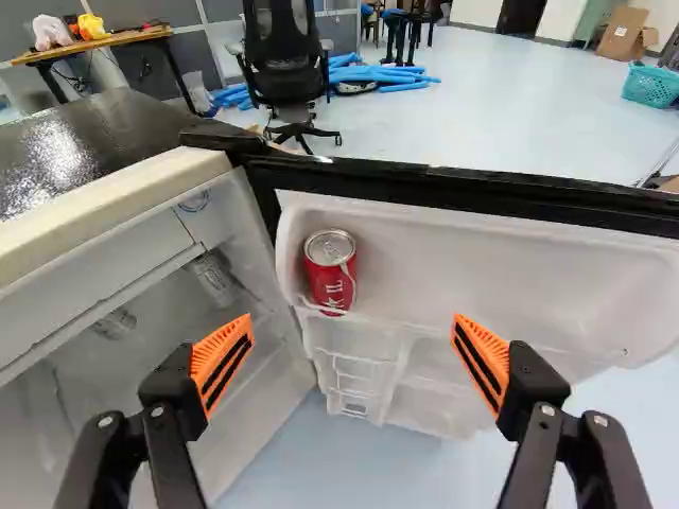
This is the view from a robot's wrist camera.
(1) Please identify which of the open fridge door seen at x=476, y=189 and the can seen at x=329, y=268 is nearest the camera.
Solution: the open fridge door
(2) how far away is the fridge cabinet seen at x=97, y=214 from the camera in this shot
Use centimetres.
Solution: 19.9 cm
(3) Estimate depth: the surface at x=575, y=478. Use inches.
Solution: 3.9 in
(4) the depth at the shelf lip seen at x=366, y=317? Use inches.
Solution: 12.2 in
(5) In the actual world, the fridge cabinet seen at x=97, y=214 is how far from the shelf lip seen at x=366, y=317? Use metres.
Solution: 0.270 m
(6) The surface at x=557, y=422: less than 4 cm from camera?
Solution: no
